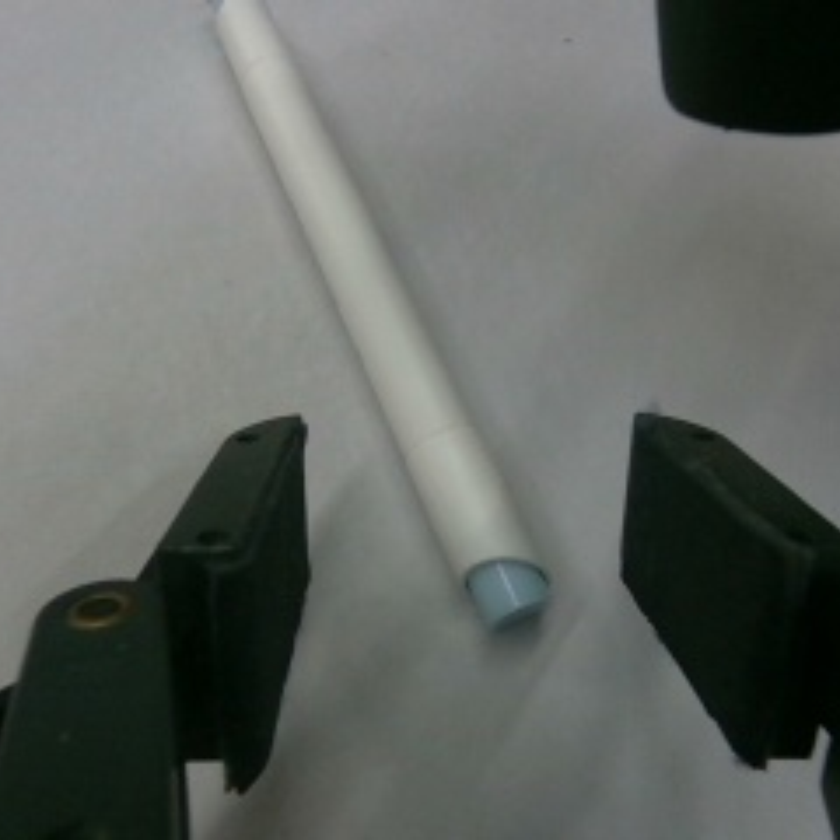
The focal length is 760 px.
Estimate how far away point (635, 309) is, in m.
0.15
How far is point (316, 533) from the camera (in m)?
0.12
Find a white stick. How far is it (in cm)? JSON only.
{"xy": [460, 484], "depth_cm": 11.5}
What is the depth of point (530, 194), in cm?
16.3
